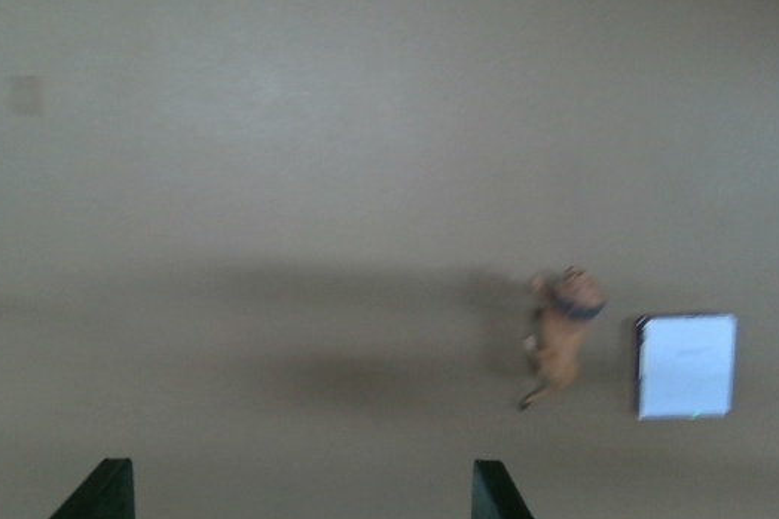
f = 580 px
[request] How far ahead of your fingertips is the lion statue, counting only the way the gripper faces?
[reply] ~26.0 cm
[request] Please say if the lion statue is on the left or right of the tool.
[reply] right
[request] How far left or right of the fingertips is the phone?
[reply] 29.7 cm right
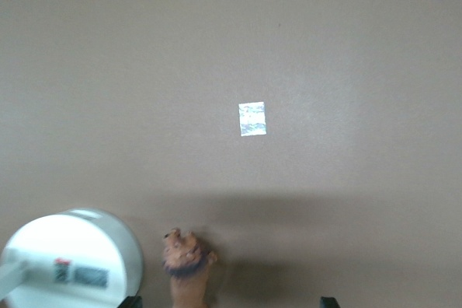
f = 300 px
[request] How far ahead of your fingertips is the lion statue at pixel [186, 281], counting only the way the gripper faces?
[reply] ~7.3 cm
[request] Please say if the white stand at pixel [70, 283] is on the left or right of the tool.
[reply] left
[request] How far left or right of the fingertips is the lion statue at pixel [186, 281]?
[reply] 4.1 cm left
